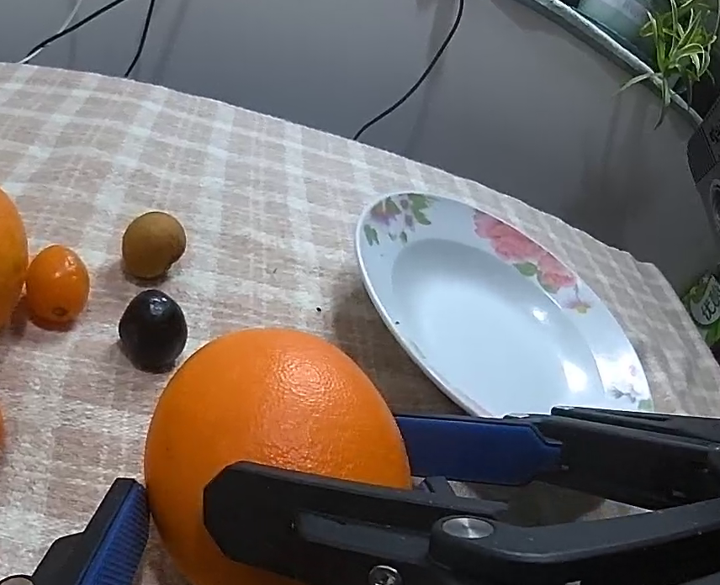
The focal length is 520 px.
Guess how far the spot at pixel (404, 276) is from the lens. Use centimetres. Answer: About 24.9 cm.
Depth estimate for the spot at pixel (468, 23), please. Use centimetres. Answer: Depth: 48.0 cm.
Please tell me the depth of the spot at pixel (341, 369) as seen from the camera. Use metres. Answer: The depth is 0.120 m.
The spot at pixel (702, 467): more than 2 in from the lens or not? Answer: Yes.
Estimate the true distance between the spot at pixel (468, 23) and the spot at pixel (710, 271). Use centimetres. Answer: About 66.8 cm apart.
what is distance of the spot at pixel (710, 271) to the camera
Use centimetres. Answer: Approximately 80.7 cm.
